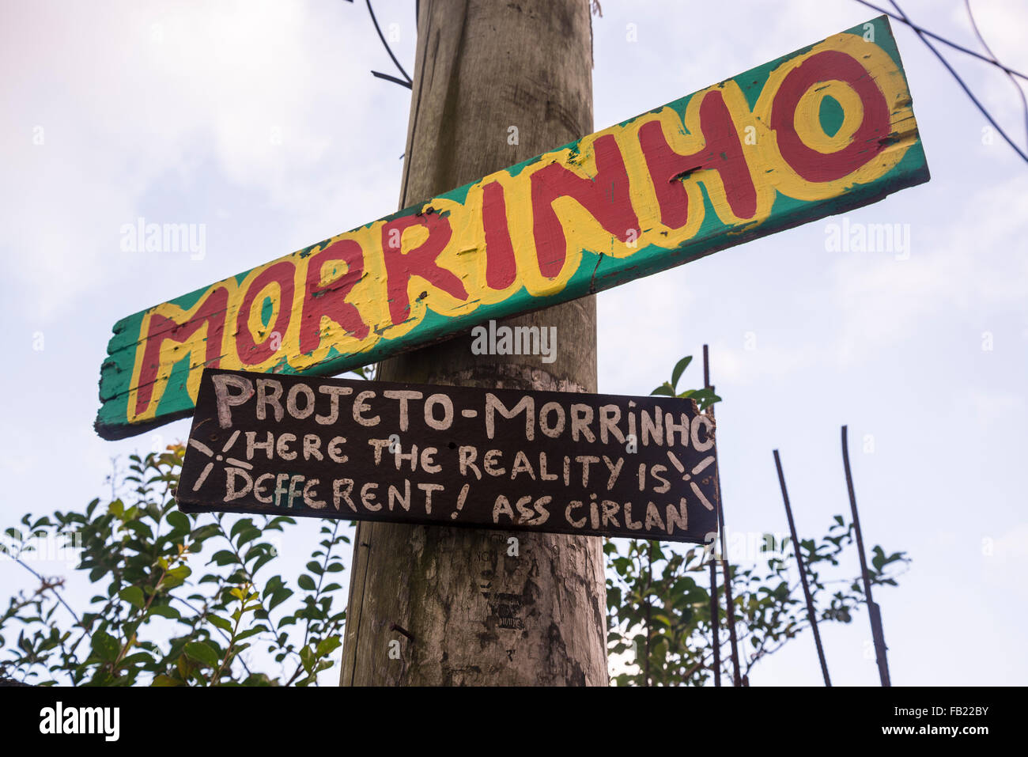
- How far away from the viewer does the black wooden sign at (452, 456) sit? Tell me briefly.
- I'd estimate 937 mm.
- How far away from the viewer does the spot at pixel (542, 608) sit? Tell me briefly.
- I'd estimate 897 mm.
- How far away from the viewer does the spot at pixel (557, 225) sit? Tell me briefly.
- I'd estimate 1030 mm.
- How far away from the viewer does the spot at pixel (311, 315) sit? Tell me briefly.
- I'd estimate 1119 mm.
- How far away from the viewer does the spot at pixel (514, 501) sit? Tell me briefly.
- I'd estimate 913 mm.
